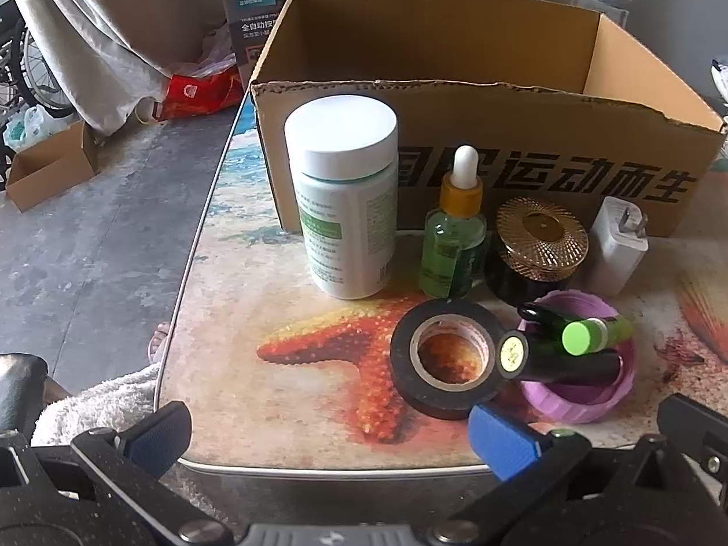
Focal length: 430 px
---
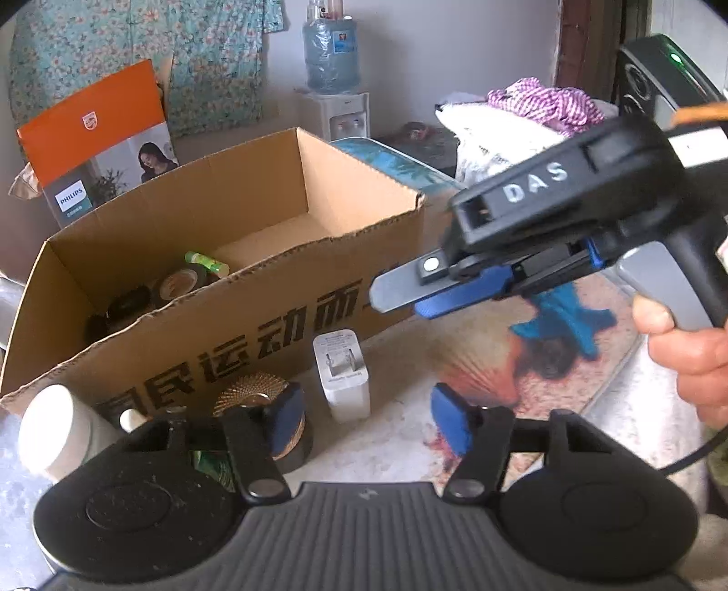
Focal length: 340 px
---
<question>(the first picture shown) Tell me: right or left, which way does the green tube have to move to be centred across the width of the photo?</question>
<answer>left</answer>
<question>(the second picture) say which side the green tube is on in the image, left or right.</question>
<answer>left</answer>
